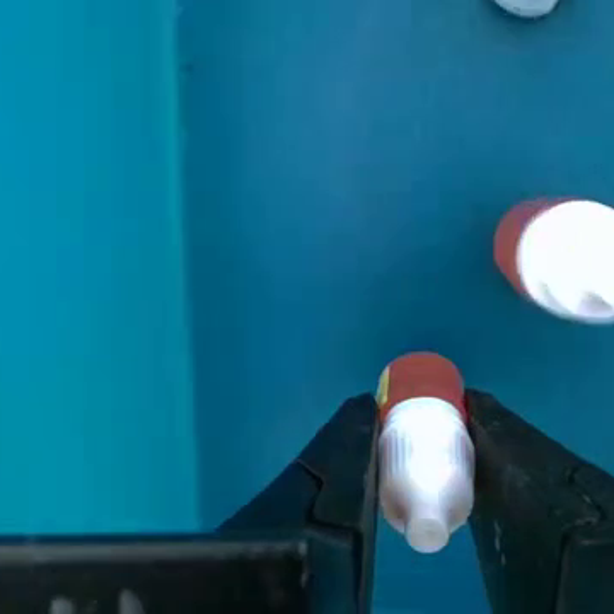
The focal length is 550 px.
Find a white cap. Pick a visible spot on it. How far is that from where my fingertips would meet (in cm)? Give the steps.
Where the fingertips would meet: pixel (412, 409), depth ≈ 11.0 cm
White cap: pixel (580, 258), depth ≈ 7.8 cm
Ahead = object depth - fingertip depth = 7.8 - 11.0 = -3.2 cm
Right of the fingertips ≈ 2.1 cm
Down from the fingertips ≈ -2.7 cm
Straight-line distance = √(ahead² + right² + down²) = √((-3.2)² + 2.1² + (-2.7)²) = 4.7 cm
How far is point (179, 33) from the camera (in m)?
0.122
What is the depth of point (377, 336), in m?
0.132
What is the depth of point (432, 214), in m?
0.124
